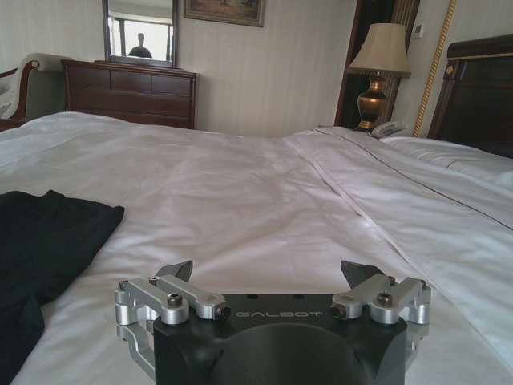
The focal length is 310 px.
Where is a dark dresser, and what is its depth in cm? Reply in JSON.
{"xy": [138, 94], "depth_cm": 288.3}
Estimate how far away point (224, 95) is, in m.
3.430
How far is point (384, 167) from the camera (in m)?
0.912
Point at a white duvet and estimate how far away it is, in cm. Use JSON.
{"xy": [266, 212], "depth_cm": 69.3}
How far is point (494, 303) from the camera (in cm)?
39.5
